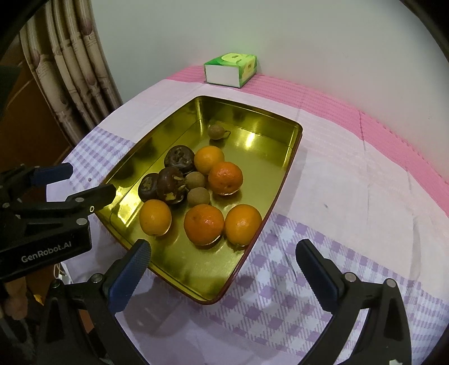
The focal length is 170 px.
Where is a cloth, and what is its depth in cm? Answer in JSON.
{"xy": [353, 193], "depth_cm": 19.6}
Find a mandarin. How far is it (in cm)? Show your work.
Location: (204, 221)
Edges: (196, 205), (211, 242)
Size in the image = √((211 − 196)² + (242 − 205)²) = 40 px
Real size ≈ 3.8 cm
Depth = focal length × real size / size in the image = 170 × 3.8 / 40 = 16.1 cm
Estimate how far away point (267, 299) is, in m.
0.140
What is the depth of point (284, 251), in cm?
16.5
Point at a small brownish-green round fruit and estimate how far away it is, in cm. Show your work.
Location: (198, 195)
Edges: (187, 197), (209, 194)
Size in the image = √((209 − 187)² + (197 − 194)²) = 22 px
Real size ≈ 2.4 cm
Depth = focal length × real size / size in the image = 170 × 2.4 / 22 = 18.5 cm
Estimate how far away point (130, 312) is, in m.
0.132
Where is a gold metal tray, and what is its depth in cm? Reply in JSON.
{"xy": [262, 142], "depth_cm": 24.9}
